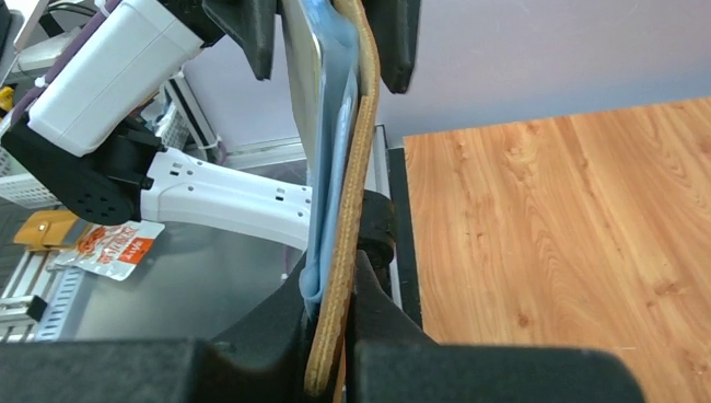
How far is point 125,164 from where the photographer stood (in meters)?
0.43

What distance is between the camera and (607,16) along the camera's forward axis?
663 millimetres

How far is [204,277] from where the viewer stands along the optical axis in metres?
0.66

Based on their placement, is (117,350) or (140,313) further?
(140,313)

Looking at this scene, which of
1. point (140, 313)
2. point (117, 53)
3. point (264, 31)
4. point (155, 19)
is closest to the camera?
point (264, 31)

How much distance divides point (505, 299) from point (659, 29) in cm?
46.7

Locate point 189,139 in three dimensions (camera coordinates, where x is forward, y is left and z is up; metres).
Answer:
(0.795, 0.280, 0.105)

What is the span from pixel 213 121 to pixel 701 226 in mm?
718

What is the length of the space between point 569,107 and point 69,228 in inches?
32.54

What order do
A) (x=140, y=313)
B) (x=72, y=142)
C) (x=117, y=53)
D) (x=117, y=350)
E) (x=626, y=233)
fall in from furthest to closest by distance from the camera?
(x=140, y=313)
(x=626, y=233)
(x=72, y=142)
(x=117, y=53)
(x=117, y=350)

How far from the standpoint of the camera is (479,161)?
71.5 cm

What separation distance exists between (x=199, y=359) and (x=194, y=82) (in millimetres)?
764

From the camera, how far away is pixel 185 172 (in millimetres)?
454

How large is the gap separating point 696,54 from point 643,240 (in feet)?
1.12

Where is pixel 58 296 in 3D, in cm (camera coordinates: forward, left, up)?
(67.5, 42.8, -13.6)

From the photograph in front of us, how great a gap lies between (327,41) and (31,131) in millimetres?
372

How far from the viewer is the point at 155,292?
65.3cm

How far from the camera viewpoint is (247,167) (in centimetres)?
79.6

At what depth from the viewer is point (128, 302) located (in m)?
0.65

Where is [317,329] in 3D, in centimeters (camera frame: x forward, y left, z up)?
(8.6, 0.7, -2.3)

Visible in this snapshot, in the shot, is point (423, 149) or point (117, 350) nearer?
point (117, 350)

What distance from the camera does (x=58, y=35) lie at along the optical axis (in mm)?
598

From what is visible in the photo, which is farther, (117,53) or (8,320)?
(8,320)
